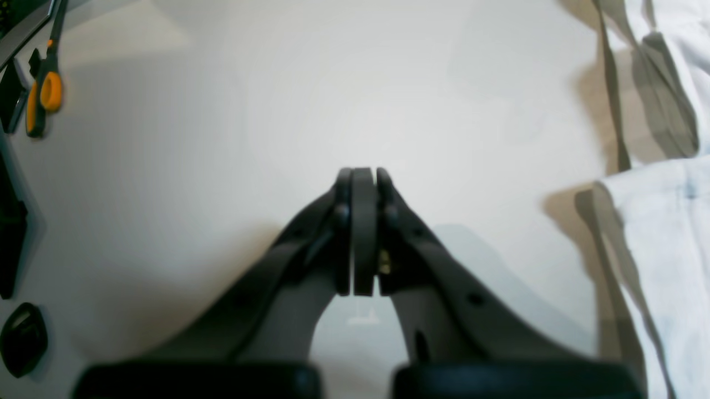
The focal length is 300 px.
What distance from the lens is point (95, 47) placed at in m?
0.339

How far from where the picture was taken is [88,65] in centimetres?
34.3

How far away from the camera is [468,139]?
0.583 ft

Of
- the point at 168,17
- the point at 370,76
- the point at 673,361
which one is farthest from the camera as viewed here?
the point at 168,17

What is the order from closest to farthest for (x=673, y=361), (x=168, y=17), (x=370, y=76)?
(x=673, y=361), (x=370, y=76), (x=168, y=17)

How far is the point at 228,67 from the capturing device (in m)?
0.252

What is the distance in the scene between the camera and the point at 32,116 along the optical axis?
0.358 metres

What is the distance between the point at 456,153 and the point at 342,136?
2.97 inches

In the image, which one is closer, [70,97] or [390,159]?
[390,159]

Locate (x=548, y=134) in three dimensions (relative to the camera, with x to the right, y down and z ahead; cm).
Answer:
(10.1, -3.7, 16.1)

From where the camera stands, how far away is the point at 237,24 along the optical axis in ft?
0.827

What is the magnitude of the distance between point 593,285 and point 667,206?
4.8 centimetres

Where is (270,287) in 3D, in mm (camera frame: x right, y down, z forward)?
(-20, 19, 66)

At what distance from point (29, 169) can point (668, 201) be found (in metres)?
0.620

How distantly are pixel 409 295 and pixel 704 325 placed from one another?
0.148 m

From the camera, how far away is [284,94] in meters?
0.227

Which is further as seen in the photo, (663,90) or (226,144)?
(226,144)

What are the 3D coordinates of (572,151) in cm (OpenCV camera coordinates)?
(11.0, -2.7, 15.6)

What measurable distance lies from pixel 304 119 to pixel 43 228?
373mm

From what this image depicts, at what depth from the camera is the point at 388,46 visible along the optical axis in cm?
19.8

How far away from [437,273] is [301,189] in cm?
15.8

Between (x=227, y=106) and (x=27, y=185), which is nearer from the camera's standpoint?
(x=227, y=106)

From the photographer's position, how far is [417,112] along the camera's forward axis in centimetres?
18.9
